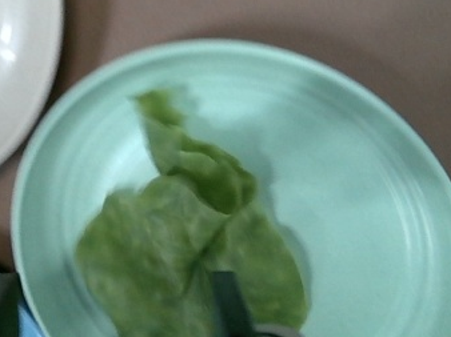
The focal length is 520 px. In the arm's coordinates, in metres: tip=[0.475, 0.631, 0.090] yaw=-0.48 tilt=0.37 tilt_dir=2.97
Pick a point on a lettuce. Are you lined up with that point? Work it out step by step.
Lettuce: at (186, 249)
Where the gripper would land: (172, 212)
Offset right in the image ≈ 0.007 m
Offset up in the image ≈ -0.015 m
Image right, in the arm's axes = (cos(yaw), sin(yaw)) = (cos(-0.48), sin(-0.48)) = (0.887, -0.462)
Image up, in the arm's axes = (-sin(yaw), cos(yaw)) = (0.462, 0.887)
Move = offset right * image right + offset up * image up = 0.007 * (0.887, -0.462) + (-0.015) * (0.462, 0.887) = (-0.001, -0.017) m
New position = tip + move = (0.475, 0.631) + (-0.001, -0.017) = (0.474, 0.614) m
Length of the move = sqrt((-0.001)^2 + (-0.017)^2) = 0.017 m
Lined up (within 0.02 m)? 0.017 < 0.02, so yes
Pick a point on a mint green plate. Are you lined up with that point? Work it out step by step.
Mint green plate: at (387, 209)
Where the gripper would land: (172, 212)
Offset right in the image ≈ 0.085 m
Offset up in the image ≈ 0.005 m
Image right, in the arm's axes = (cos(yaw), sin(yaw)) = (cos(-0.48), sin(-0.48)) = (0.887, -0.462)
Image up, in the arm's axes = (-sin(yaw), cos(yaw)) = (0.462, 0.887)
Move = offset right * image right + offset up * image up = 0.085 * (0.887, -0.462) + 0.005 * (0.462, 0.887) = (0.078, -0.035) m
New position = tip + move = (0.475, 0.631) + (0.078, -0.035) = (0.553, 0.596) m
Length of the move = sqrt(0.078^2 + (-0.035)^2) = 0.085 m
Lined up (within 0.02 m)? 0.085 >= 0.02, so no
